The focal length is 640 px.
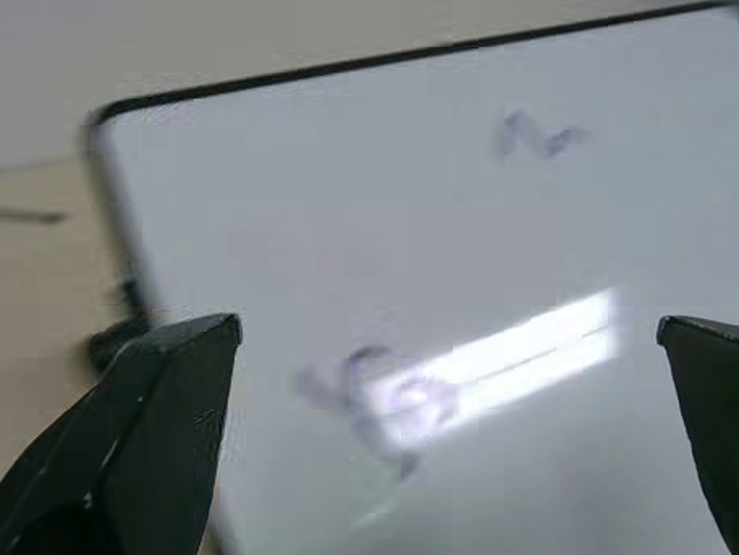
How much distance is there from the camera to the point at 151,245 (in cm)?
17.7

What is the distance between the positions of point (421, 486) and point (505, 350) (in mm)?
47

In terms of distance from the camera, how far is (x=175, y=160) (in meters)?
0.189

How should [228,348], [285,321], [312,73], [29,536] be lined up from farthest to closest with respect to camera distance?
[312,73] > [285,321] > [228,348] > [29,536]

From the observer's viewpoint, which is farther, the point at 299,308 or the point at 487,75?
the point at 487,75

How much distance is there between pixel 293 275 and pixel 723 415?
0.122 m

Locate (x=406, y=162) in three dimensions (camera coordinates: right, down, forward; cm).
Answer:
(1.2, -3.7, 20.8)

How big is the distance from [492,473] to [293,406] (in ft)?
0.184

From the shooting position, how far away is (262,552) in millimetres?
151

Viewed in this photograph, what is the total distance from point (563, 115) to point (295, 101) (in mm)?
97

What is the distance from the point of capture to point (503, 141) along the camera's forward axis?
0.720 ft

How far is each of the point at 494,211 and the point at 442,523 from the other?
98 mm

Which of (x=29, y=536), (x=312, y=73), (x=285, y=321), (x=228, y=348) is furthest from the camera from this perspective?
(x=312, y=73)

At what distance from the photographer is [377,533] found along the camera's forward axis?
15.9cm

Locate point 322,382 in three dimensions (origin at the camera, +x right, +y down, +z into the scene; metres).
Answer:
(-0.012, 0.028, 0.172)

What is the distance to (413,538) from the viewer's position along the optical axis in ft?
0.524

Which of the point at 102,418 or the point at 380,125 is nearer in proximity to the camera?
the point at 102,418

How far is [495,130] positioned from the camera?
22.1 cm

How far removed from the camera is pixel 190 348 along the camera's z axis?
0.270 ft

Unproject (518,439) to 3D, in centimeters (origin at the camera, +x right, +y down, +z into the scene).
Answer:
(4.1, 4.5, 17.5)

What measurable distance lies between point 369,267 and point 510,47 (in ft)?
0.364

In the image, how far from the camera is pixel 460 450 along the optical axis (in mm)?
171

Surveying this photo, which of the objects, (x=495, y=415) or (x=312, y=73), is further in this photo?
(x=312, y=73)
